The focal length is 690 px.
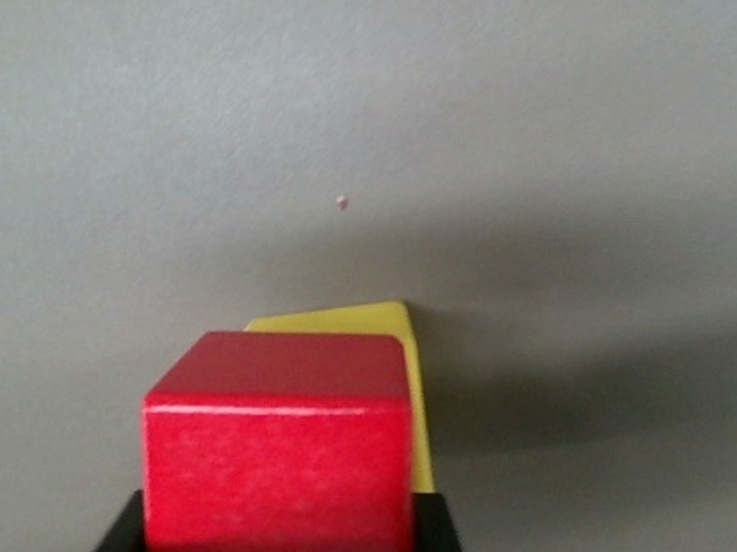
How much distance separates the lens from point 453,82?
0.207 meters

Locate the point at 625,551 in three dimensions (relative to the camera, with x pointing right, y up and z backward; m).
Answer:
(0.086, -0.092, -0.236)

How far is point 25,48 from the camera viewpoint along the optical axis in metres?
0.204

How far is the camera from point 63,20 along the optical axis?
203 millimetres

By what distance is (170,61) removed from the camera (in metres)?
0.205

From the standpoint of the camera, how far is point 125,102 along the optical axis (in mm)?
207

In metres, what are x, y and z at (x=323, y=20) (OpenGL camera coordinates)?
(-0.014, 0.076, -0.204)

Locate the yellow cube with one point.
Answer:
[353, 321]

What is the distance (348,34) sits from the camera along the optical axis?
204 mm

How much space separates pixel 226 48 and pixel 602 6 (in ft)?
0.366

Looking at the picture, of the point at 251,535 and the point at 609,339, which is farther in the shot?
the point at 609,339

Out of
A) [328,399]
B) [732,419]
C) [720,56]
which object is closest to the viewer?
[328,399]

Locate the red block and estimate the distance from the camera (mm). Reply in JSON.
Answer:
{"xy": [275, 492], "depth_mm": 128}

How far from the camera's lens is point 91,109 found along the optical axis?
20.8 cm

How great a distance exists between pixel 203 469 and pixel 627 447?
154 millimetres

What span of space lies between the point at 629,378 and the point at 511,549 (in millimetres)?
70

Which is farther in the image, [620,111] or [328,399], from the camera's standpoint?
[620,111]

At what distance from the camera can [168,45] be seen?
0.204 metres

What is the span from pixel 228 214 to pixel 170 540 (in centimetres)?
10.9
